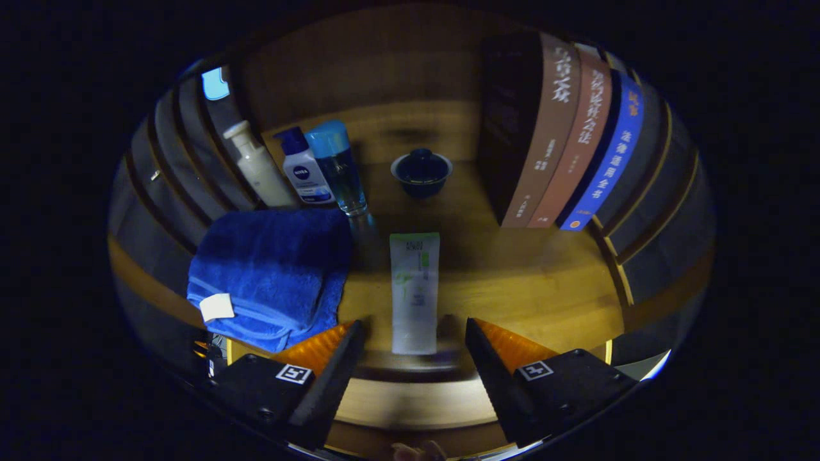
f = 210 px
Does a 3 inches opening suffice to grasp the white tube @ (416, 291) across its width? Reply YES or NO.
YES
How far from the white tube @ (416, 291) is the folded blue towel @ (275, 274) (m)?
I get 0.135 meters.
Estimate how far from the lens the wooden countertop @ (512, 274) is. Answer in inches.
Around 8.1 inches.
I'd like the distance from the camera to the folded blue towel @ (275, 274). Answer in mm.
The camera is 152 millimeters from the folded blue towel @ (275, 274).
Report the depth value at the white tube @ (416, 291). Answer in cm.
Looks like 20.3 centimeters.
